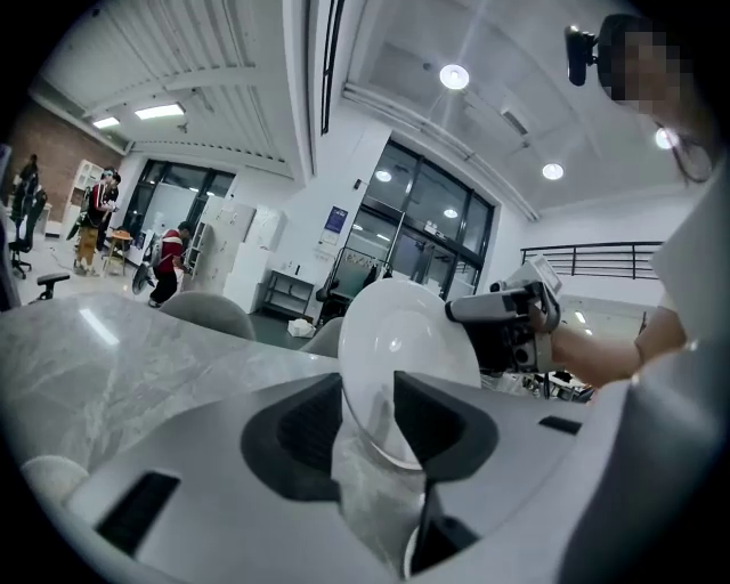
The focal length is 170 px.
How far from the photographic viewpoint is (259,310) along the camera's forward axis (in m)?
2.573

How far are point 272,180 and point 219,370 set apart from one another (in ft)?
11.646

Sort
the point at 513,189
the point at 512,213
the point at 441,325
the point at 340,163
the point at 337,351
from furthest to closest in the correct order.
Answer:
the point at 512,213 > the point at 513,189 > the point at 340,163 > the point at 337,351 > the point at 441,325

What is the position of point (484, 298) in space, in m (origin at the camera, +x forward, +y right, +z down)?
(0.167, 0.128, 0.009)

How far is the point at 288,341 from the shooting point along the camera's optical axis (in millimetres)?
2045

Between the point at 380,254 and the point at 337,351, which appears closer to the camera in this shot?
the point at 337,351

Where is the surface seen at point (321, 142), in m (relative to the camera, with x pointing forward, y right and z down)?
(2.760, -0.913, -2.967)

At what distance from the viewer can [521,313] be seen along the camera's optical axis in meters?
0.162

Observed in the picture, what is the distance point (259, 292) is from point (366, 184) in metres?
2.787

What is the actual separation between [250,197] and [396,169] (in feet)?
10.289

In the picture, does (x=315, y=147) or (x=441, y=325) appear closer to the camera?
(x=441, y=325)

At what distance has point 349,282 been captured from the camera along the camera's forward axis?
3.231 m

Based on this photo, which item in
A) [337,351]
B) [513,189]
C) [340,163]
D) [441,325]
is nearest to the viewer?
[441,325]

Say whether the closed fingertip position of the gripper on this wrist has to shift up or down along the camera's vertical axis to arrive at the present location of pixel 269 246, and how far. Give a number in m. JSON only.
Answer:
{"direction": "up", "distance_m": 0.735}

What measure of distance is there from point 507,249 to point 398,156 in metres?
3.756

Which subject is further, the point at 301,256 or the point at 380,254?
the point at 380,254

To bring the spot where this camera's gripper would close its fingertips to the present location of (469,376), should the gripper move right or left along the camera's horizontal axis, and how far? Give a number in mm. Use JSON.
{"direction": "right", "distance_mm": 100}

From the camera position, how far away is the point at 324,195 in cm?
289.5

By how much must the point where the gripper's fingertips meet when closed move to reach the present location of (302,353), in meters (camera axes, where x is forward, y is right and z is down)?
(0.324, -0.180, 0.117)

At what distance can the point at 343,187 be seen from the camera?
2.976 metres

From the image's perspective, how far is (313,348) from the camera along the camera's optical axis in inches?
27.11

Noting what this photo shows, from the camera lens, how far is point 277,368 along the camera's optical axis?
0.321 metres

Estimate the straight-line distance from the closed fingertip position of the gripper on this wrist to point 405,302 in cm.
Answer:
7.2

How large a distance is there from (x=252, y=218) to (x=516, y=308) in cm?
316.7

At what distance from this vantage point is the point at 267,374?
0.952ft

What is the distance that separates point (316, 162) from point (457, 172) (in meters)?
3.460

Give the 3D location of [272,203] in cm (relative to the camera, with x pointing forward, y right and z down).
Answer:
(267.2, -169.5, -155.1)
